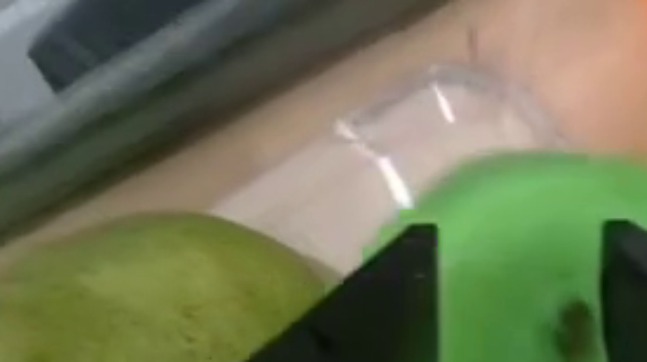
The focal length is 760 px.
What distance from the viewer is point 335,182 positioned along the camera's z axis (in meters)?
0.200

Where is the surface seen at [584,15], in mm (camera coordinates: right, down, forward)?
(70, -44, 194)

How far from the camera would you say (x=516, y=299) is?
0.369ft

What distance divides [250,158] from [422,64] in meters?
0.051

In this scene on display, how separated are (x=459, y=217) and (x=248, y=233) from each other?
0.057 meters

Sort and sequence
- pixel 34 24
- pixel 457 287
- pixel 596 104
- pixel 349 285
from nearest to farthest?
pixel 349 285 → pixel 457 287 → pixel 596 104 → pixel 34 24

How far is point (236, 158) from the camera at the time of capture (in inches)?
8.11

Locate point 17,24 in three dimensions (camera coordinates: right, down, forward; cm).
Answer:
(-8.4, -4.4, 22.4)

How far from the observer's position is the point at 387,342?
0.072 metres

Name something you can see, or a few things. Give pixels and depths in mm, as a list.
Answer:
- bright green fruit [507, 212]: 116 mm
- olive-green pear [88, 306]: 133 mm

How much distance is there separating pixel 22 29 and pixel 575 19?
15.2 cm

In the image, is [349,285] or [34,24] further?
[34,24]

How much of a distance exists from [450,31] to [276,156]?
57mm

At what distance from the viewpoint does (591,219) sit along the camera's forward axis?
4.47 inches

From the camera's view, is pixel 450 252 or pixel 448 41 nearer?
pixel 450 252

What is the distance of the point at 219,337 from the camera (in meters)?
0.135

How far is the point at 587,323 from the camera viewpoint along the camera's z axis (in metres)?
0.112

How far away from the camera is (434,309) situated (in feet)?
0.304
